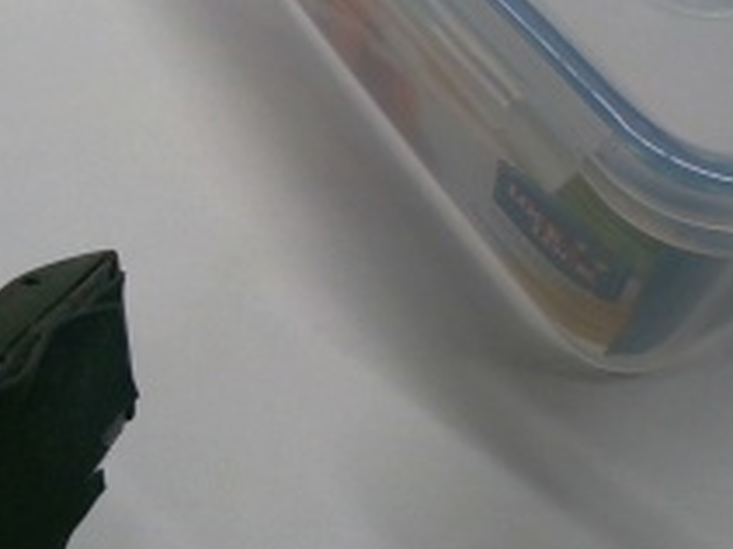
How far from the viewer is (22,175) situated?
0.180 m

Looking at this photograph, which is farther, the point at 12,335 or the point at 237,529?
the point at 237,529

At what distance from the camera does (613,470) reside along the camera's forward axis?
140mm

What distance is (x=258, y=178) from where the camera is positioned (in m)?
0.177

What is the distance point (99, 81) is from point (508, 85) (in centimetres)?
12.9

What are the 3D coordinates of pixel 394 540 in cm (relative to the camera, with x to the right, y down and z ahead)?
(0.5, 4.7, 13.6)

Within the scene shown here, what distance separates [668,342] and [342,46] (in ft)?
0.338

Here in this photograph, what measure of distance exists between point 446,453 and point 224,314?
54 millimetres

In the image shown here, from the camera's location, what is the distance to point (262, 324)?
0.158 m

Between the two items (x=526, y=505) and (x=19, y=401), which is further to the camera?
(x=526, y=505)

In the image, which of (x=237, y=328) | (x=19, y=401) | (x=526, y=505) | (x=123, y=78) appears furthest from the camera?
(x=123, y=78)

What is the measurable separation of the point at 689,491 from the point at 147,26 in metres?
0.172

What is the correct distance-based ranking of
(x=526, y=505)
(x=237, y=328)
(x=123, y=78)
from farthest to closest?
(x=123, y=78) → (x=237, y=328) → (x=526, y=505)

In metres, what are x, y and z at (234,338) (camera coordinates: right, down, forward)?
(-0.027, 0.013, 0.157)

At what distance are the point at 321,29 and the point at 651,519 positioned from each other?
138mm

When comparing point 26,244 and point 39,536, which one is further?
point 26,244

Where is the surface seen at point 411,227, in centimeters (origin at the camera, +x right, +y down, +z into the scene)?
(1.0, -1.1, 16.8)

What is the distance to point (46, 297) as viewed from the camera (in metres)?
0.081

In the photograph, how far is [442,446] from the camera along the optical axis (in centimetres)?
14.4

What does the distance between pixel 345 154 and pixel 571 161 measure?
0.290ft

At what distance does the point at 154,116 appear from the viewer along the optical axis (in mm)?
187

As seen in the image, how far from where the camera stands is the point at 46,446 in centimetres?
7.5

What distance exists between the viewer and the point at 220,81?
7.57 inches
